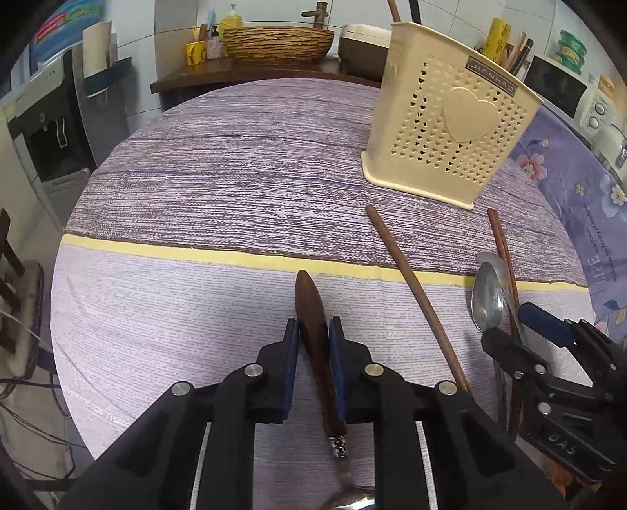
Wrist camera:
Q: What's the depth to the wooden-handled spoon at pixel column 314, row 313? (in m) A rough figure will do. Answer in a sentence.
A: Measured from the camera, the wooden-handled spoon at pixel column 314, row 313 is 0.13 meters away.
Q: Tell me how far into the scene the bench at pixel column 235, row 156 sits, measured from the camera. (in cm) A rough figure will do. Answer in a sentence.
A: The estimated depth of the bench at pixel column 235, row 156 from the camera is 21 centimeters.
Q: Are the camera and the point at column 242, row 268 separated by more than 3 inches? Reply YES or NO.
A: YES.
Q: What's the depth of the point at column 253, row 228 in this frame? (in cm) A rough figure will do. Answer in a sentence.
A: Relative to the camera, the point at column 253, row 228 sits at a depth of 17 centimeters.
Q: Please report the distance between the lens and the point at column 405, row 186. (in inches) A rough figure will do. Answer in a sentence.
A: The point at column 405, row 186 has a depth from the camera of 8 inches.
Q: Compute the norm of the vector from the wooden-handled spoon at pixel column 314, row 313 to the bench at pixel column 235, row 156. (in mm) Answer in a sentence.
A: The distance of the wooden-handled spoon at pixel column 314, row 313 from the bench at pixel column 235, row 156 is about 176 millimeters.
